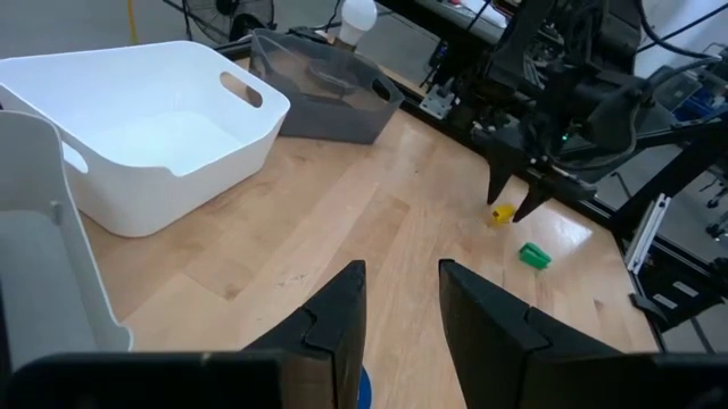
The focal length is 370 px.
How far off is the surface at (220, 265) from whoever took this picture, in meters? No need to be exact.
0.30 m.
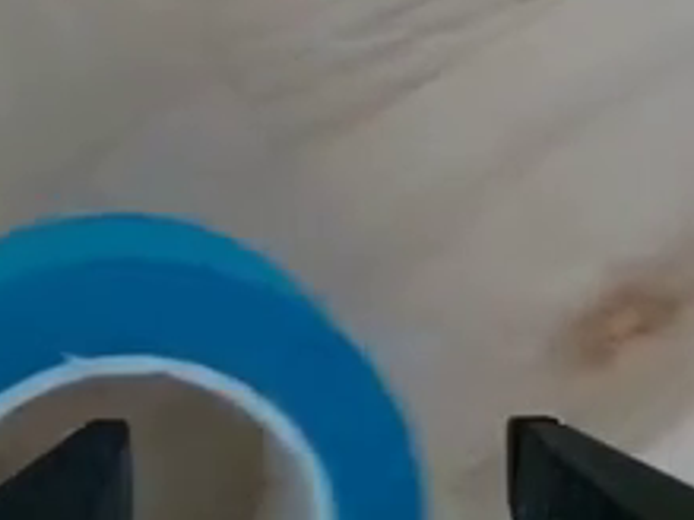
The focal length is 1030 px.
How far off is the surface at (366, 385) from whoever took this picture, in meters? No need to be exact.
0.10 m.
